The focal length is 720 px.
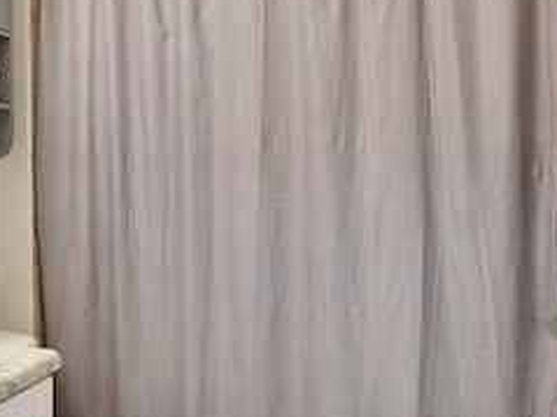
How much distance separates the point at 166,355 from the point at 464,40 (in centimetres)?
112

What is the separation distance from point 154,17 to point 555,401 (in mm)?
1423

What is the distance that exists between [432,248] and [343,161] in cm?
31

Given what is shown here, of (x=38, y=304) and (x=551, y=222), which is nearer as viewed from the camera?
(x=551, y=222)

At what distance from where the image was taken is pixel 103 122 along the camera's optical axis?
199cm

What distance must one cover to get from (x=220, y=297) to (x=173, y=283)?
138 mm

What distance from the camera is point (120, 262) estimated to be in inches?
78.2

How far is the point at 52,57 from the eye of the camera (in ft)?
6.66

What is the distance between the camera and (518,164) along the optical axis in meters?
1.74

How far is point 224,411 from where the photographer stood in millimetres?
1912

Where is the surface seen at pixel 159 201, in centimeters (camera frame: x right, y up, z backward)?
(-33, 2, -197)

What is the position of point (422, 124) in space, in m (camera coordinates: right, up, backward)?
(0.36, 0.21, -1.82)

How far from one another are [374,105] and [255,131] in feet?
1.03

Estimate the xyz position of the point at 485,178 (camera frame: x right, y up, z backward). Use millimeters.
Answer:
(498, 70, -1761)

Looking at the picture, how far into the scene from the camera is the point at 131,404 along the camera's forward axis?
1969 millimetres

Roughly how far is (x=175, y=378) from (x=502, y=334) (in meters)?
0.86

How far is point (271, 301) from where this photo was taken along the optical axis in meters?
1.90

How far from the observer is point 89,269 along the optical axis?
2.00 meters

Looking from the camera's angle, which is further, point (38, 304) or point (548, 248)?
point (38, 304)

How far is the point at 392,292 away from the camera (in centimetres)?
182
